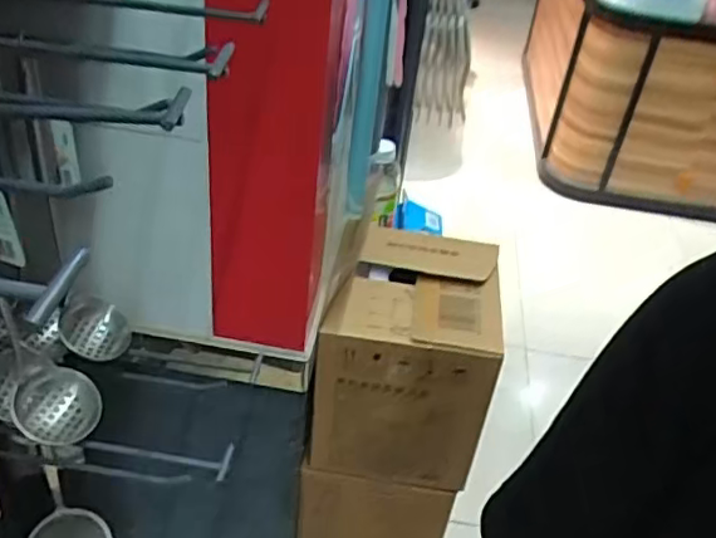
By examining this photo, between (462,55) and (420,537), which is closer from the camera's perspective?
(420,537)

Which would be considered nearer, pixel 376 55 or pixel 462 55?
pixel 376 55

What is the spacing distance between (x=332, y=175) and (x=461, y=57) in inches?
50.15

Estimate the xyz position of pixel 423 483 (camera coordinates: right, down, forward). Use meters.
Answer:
(0.097, 0.316, 1.045)

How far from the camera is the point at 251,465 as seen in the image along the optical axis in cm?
98.0

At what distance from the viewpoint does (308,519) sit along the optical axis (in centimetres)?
111.8

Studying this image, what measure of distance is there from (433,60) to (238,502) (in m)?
1.34

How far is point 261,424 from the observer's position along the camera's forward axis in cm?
90.4

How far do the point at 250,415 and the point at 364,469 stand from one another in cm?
22.7

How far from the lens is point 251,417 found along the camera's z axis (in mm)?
890

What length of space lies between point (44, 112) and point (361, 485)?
724mm

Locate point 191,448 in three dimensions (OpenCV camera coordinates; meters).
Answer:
(-0.213, 0.229, 0.907)

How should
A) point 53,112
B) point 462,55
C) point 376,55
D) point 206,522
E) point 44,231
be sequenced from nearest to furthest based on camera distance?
point 53,112 → point 44,231 → point 376,55 → point 206,522 → point 462,55

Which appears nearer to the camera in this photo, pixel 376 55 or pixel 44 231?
pixel 44 231

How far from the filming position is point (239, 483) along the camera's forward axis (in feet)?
3.31

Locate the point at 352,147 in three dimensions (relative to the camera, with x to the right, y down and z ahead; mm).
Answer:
(-7, -156, 912)

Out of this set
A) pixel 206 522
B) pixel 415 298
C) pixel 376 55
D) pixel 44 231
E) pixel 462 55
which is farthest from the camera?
pixel 462 55

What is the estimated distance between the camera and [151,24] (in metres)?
0.51

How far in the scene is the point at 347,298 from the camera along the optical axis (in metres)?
0.93

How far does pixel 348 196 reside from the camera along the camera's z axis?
0.99m

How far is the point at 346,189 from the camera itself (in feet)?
3.17

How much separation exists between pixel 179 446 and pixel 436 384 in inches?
13.19

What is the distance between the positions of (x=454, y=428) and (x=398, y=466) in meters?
0.12
